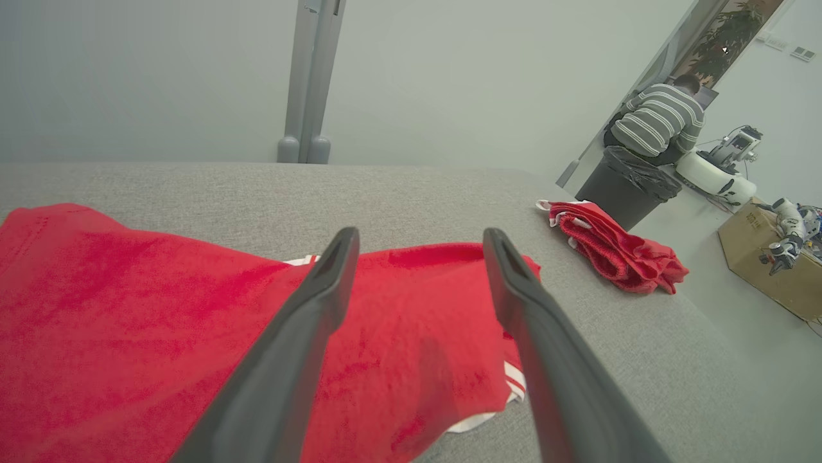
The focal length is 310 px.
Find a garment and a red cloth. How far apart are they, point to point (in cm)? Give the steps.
Garment: at (663, 119), depth ~ 217.0 cm
Red cloth: at (638, 262), depth ~ 34.5 cm
Difference across the image ~ 172.9 cm
Depth difference = 217.0 - 34.5 = 182.5 cm
Distance = sqrt(difference across the image**2 + depth difference**2) = sqrt(172.9**2 + 182.5**2) = 251.4 cm
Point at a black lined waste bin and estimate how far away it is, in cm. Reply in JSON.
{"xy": [629, 187], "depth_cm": 108.1}
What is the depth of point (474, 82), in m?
0.731
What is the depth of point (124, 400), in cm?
13.0
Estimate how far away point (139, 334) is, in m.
0.154
